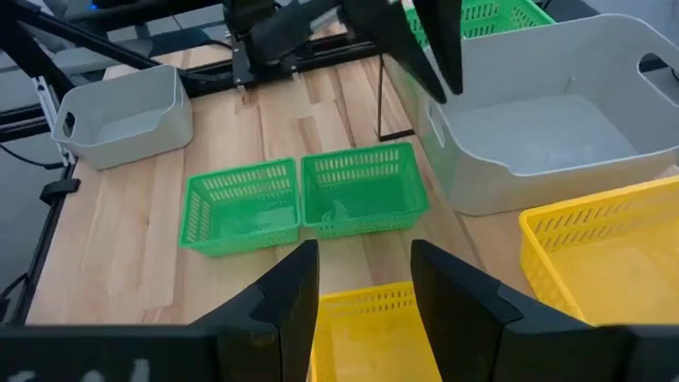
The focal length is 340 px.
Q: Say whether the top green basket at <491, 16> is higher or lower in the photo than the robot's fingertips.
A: The top green basket at <491, 16> is higher in the photo.
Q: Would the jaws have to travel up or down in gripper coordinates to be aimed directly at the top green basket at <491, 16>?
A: Move the gripper up.
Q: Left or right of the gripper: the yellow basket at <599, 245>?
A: Right, no doubt.
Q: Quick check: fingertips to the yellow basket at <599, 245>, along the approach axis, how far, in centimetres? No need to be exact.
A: 14 cm ahead.
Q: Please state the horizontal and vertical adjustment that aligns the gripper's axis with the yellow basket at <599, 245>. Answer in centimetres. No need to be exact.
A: It's 20 cm right and 8 cm down in the gripper's frame.
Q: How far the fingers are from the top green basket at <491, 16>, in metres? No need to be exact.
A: Distance is 0.43 m.
